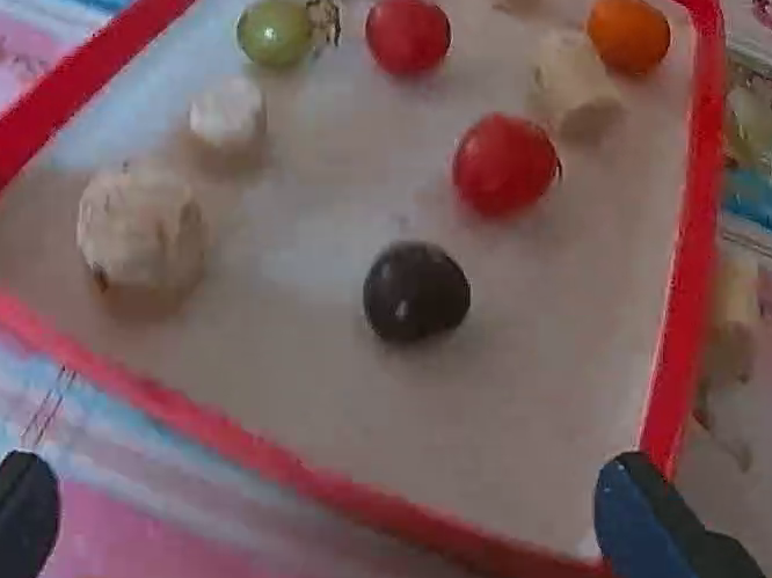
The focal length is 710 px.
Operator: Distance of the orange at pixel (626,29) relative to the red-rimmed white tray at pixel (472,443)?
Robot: about 18.2 centimeters
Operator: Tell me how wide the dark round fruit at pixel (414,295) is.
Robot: about 2.7 centimeters
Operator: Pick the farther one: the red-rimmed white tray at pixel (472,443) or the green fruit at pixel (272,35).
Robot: the green fruit
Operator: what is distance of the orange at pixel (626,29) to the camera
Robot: about 25.8 centimeters
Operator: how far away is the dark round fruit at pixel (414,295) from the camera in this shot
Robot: about 17.6 centimeters
